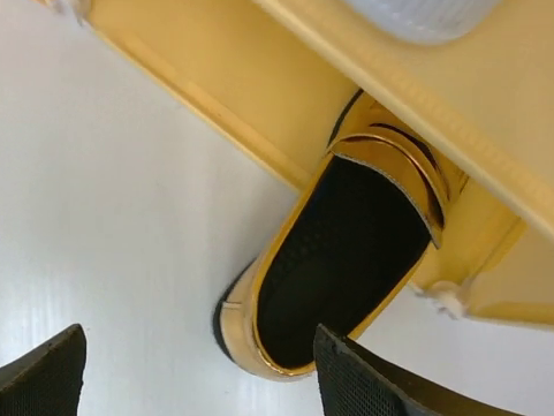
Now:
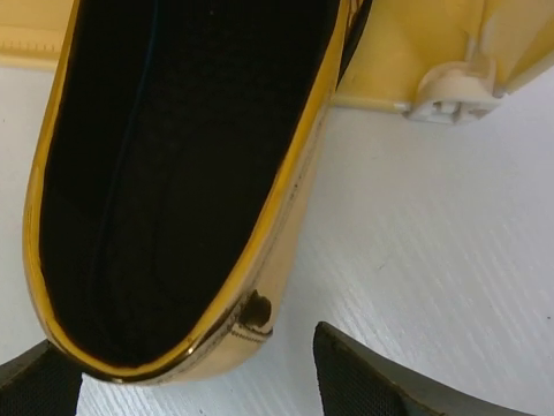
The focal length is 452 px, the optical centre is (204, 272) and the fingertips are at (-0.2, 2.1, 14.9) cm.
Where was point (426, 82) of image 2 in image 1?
[437, 286]
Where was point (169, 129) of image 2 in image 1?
[303, 238]
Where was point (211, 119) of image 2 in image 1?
[326, 245]
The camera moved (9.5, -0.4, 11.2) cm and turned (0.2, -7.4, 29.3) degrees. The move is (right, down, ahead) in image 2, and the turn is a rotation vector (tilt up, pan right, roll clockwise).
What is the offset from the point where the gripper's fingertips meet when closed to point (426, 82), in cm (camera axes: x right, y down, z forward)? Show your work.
In image 1: (437, 286)
Lens distortion: small
With the camera's turn undone = (437, 286) rotated by (-0.2, 7.4, -29.3) degrees = (489, 148)
Parallax in y = 148 − 82 = 66 px
Pixels from centre = 148 − 272 = -124 px
Depth = (focal length × move down − pixels from centre × move ahead) / parallax = (452 × (-0.4) − (-124) × 11.2) / 66 = (-180.8 − (-1388.8)) / 66 = 1208 / 66 = 18.3 cm
Right of the camera ≈ 9.1 cm
Down from the camera ≈ -7.8 cm
From the fingertips = (right, down, depth) − fingertips = (9.1, -7.8, 18.3) − (-0.2, 2.1, 14.9) = (9.3, -9.9, 3.4) cm
Between the fingers? no
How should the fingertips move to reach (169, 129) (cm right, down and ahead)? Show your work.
In image 1: (303, 238)
Lens distortion: small
With the camera's turn undone = (303, 238) rotated by (-0.2, 7.4, -29.3) degrees = (333, 178)
Parallax in x = 333 − 169 = 164 px
Pixels from centre = 333 − 204 = 129 px
Depth = (focal length × move right − pixels from centre × move ahead) / parallax = (452 × 9.5 − 129 × 11.2) / 164 = (4294 − 1444.8) / 164 = 2849.2 / 164 = 17.4 cm
Right of the camera = (x − centre x) × depth / focal length = (169 − 204) × 17.4 / 452 = -1.3 cm
Down from the camera = (y − centre y) × depth / focal length = (129 − 272) × 17.4 / 452 = -5.5 cm
From the fingertips = (right, down, depth) − fingertips = (-1.3, -5.5, 17.4) − (-0.2, 2.1, 14.9) = (-1.1, -7.6, 2.5) cm
Between the fingers? no
